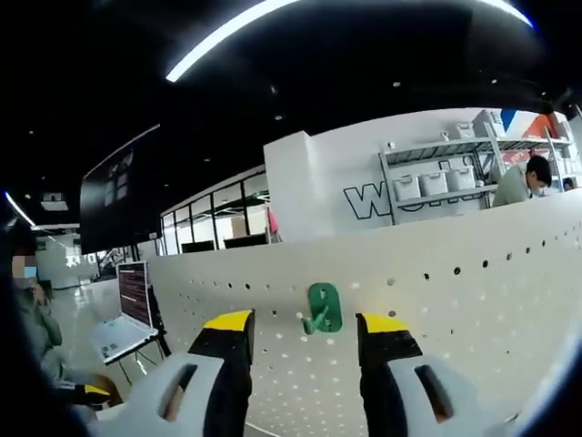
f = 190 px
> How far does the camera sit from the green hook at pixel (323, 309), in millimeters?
143 mm, roughly.
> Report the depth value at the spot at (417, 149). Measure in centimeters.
Estimated at 175.6 cm.
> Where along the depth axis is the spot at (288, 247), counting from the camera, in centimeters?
It's about 15.4 cm away.
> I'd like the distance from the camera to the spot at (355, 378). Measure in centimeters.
Roughly 13.2 cm.
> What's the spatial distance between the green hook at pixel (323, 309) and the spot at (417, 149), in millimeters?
2247 mm
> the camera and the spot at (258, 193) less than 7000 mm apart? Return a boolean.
true
